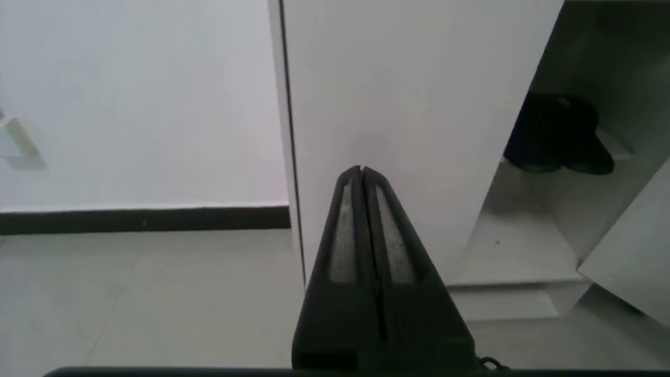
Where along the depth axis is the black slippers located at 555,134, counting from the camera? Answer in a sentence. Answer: In camera coordinates, the black slippers located at 555,134 has a depth of 0.560 m.
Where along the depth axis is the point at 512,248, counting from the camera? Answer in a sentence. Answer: In camera coordinates, the point at 512,248 has a depth of 0.693 m.
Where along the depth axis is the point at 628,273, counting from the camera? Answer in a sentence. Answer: In camera coordinates, the point at 628,273 has a depth of 0.589 m.
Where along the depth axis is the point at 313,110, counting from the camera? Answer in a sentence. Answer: In camera coordinates, the point at 313,110 has a depth of 0.384 m.
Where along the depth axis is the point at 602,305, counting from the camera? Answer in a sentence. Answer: In camera coordinates, the point at 602,305 has a depth of 0.779 m.
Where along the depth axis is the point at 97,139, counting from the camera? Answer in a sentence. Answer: In camera coordinates, the point at 97,139 has a depth of 0.745 m.
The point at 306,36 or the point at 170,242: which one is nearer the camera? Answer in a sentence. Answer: Checking the point at 306,36 against the point at 170,242, the one with less depth is the point at 306,36.
